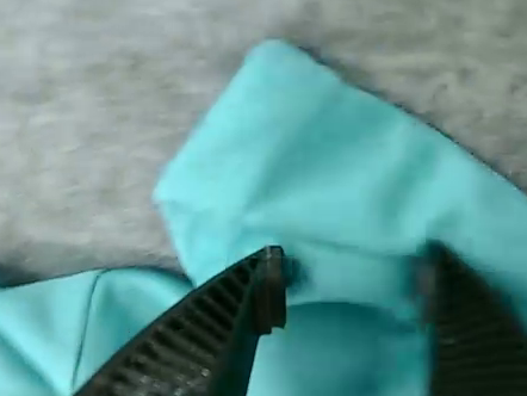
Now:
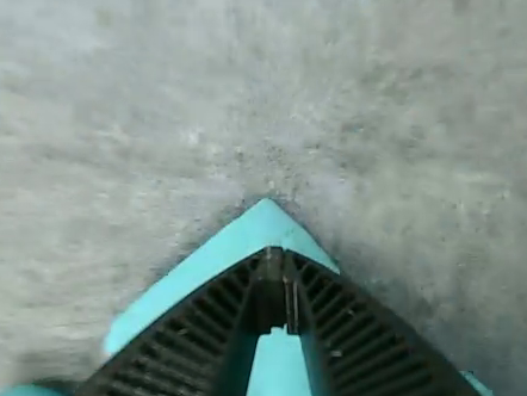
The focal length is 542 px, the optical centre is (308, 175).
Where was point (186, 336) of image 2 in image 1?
on the gripper
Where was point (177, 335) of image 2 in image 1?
on the gripper
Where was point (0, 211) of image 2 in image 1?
out of view
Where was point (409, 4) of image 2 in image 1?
out of view
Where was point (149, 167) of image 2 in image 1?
out of view
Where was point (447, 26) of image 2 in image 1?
out of view
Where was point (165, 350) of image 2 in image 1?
on the gripper
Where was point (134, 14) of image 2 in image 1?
out of view
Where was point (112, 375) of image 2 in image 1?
on the gripper
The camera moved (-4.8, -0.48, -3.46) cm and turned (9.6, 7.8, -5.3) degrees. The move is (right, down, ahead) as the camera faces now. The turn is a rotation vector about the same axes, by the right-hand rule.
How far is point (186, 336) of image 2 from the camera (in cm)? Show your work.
In image 1: it moves with the camera, so can't triangulate
Depth ≈ 9.8 cm
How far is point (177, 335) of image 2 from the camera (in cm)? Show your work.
In image 1: it moves with the camera, so can't triangulate
Depth ≈ 9.7 cm
